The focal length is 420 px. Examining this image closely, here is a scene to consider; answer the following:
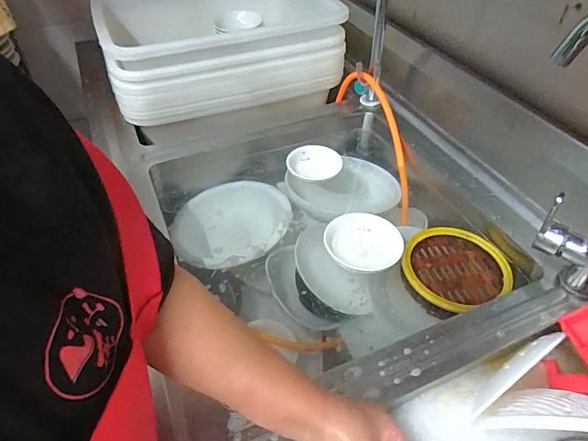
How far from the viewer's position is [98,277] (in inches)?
9.85

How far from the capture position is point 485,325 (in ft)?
1.82

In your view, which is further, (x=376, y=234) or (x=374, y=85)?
(x=374, y=85)

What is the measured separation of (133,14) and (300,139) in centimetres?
56.3

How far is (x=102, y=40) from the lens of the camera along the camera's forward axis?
80.7 centimetres

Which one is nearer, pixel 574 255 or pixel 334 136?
pixel 574 255

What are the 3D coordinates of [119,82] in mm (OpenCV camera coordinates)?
(-349, -275, 820)

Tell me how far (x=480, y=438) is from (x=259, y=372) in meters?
0.31

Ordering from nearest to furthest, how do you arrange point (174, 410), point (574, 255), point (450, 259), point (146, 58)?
1. point (174, 410)
2. point (574, 255)
3. point (450, 259)
4. point (146, 58)

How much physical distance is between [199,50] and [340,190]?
1.283 feet

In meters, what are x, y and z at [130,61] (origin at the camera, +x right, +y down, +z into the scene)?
(-0.319, -0.309, 0.801)

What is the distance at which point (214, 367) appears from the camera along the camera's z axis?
384 mm

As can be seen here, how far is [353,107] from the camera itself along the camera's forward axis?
37.27 inches

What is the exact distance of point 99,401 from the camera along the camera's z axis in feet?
0.83

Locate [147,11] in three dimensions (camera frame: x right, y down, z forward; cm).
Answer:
(-37.2, -53.2, 104.8)

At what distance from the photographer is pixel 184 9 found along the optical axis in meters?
1.07

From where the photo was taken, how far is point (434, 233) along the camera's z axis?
730 millimetres

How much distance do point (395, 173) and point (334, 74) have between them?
11.13 inches

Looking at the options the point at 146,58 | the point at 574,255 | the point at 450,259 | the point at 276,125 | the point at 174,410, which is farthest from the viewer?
the point at 276,125

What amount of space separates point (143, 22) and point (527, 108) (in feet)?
2.98

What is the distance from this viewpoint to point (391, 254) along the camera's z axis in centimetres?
69.6

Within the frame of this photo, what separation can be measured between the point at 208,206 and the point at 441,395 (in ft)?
1.63

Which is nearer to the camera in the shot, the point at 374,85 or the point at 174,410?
the point at 174,410
